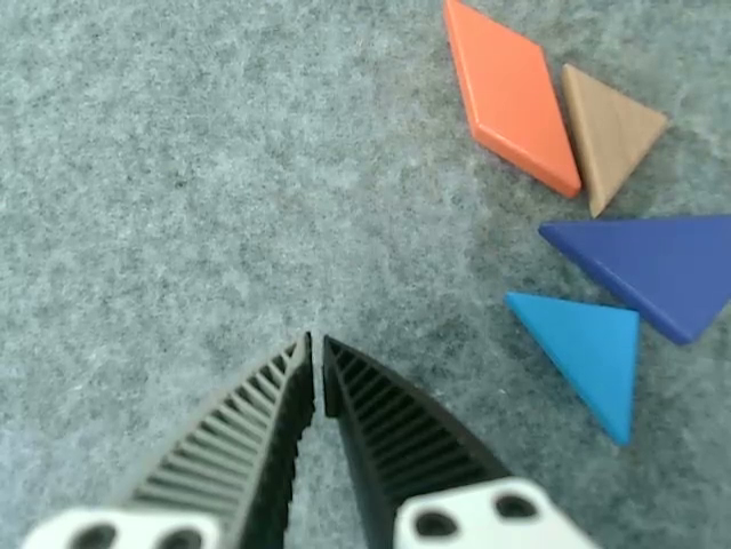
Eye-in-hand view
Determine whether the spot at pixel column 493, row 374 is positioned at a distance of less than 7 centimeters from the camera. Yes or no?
No.
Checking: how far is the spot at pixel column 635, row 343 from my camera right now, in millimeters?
Roughly 129 millimeters.
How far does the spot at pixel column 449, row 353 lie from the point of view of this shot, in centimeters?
Roughly 14.3 centimeters.
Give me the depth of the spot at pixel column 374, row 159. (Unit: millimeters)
Roughly 160 millimeters.
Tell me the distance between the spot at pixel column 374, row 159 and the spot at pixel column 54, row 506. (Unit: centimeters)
Roughly 13.9 centimeters.
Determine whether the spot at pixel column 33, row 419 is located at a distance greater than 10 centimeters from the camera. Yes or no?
Yes.
